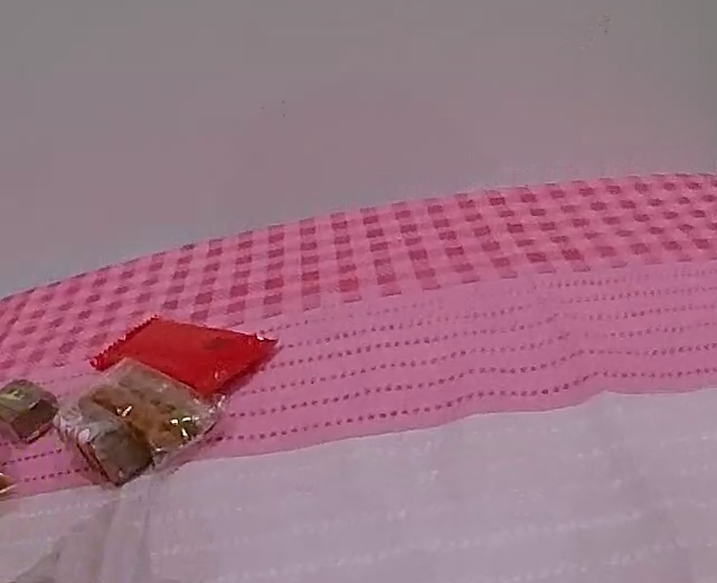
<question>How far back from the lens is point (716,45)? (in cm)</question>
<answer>about 52.3cm</answer>
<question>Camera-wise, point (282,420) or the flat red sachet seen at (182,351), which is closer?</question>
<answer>point (282,420)</answer>
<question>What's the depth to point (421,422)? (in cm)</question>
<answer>about 32.4cm</answer>
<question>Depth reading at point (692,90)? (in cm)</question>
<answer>about 54.2cm</answer>
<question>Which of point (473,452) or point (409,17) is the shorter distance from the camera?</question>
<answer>point (473,452)</answer>
